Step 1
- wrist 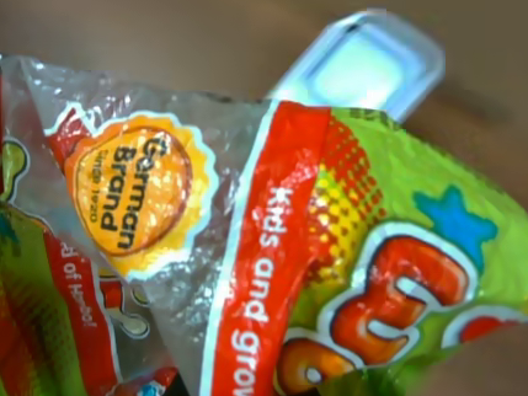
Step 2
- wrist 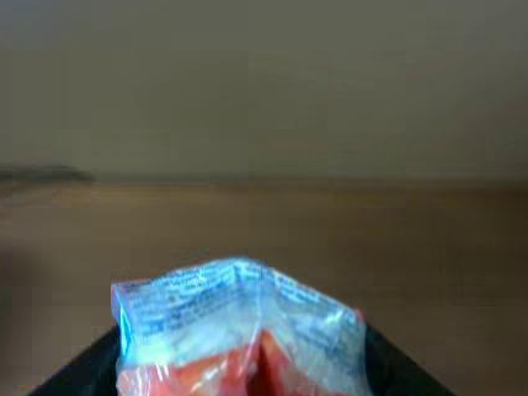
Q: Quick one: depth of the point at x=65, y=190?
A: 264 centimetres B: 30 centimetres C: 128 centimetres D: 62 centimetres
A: B
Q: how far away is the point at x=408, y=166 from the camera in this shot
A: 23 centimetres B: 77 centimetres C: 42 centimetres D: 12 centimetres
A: C
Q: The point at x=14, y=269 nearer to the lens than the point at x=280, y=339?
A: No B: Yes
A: A
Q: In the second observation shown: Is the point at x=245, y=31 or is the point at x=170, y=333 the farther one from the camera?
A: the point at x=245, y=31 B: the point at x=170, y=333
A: A
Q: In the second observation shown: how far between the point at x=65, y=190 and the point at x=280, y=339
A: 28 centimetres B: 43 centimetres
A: A
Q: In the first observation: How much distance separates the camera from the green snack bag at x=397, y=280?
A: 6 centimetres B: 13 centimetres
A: A
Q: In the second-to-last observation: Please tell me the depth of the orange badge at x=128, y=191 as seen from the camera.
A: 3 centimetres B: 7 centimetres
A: B
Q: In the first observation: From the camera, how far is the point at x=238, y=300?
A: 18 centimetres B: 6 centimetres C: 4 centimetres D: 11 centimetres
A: B
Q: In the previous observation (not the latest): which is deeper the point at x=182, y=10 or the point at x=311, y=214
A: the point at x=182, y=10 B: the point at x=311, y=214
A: A
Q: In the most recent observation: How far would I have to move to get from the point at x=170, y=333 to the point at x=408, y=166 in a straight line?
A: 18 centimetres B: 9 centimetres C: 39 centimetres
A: C
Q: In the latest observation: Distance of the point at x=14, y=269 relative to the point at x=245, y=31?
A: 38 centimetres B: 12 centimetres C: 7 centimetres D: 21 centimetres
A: D
